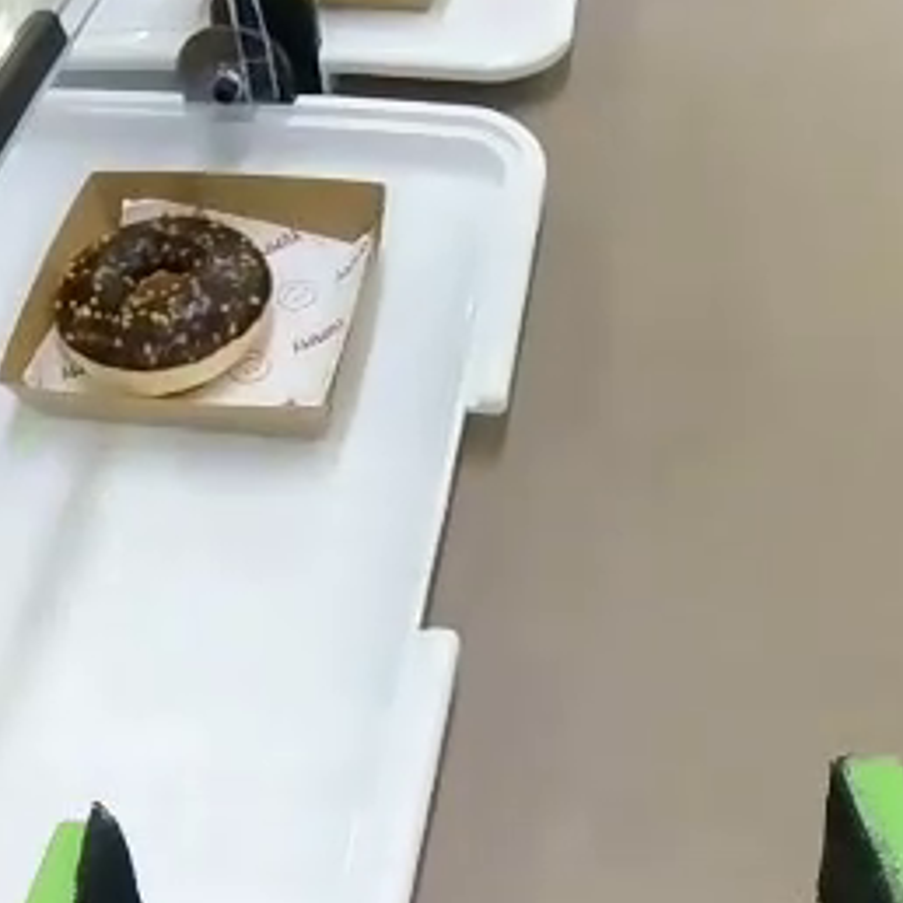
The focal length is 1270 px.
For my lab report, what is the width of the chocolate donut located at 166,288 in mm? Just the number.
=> 96
